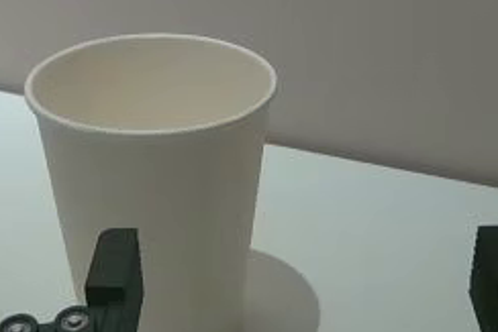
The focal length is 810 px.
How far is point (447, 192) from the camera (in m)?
0.440
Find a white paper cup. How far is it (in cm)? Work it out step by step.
Location: (186, 168)
Endpoints: (62, 227), (257, 176)
Size in the image = sqrt((257 - 62)^2 + (227 - 176)^2) = 202 px
Real size ≈ 7.1 cm
Depth = focal length * real size / size in the image = 810 * 7.1 / 202 = 28.5 cm
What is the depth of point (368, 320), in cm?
34.2
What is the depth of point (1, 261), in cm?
37.4
